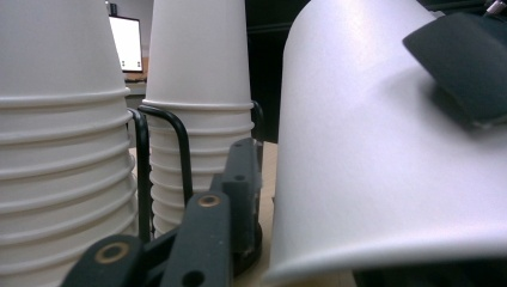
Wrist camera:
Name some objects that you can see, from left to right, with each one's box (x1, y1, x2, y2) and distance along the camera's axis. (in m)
monitor: [109, 17, 143, 73]; 1.790 m
black wire cup holder: [128, 100, 264, 243]; 0.156 m

